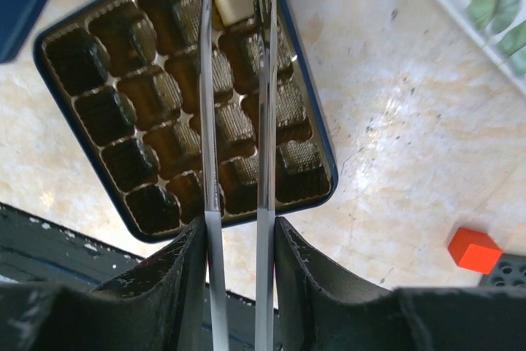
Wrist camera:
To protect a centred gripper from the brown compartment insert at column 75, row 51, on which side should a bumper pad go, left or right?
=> left
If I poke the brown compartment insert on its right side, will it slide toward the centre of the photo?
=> no
